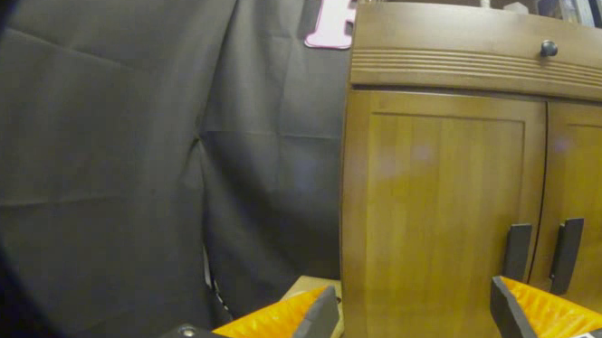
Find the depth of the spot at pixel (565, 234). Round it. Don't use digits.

Twenty-five centimetres.

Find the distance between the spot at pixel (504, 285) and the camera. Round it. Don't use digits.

Eleven centimetres.

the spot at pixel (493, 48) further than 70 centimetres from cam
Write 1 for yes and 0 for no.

0

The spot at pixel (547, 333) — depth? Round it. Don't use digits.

Six centimetres.

